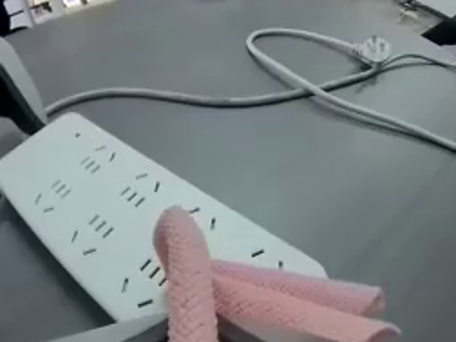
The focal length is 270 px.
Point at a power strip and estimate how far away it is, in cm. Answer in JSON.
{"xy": [87, 192], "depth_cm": 15.6}
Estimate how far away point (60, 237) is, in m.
0.14
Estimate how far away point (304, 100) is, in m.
0.26
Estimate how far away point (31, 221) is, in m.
0.14
